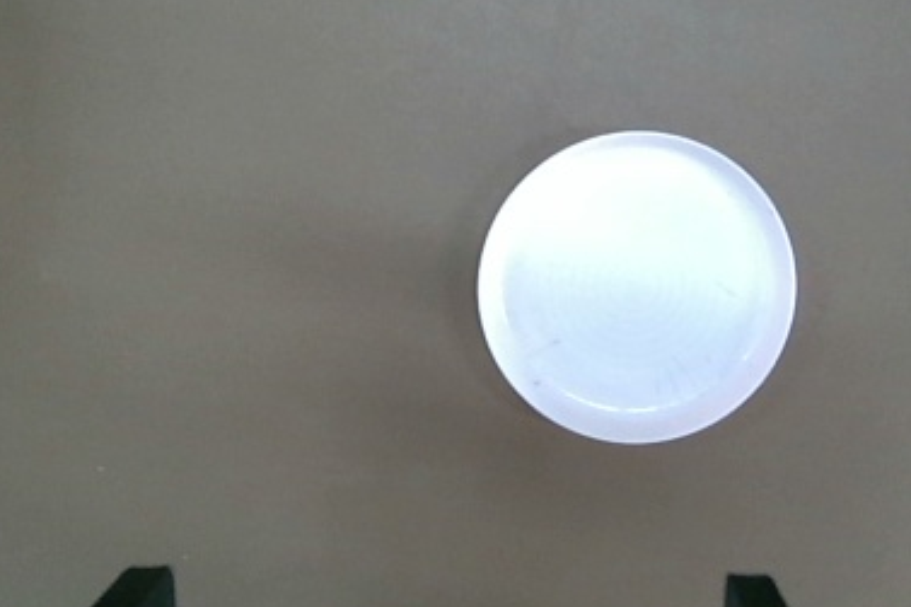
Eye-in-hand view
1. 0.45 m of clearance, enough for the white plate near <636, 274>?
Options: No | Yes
Yes
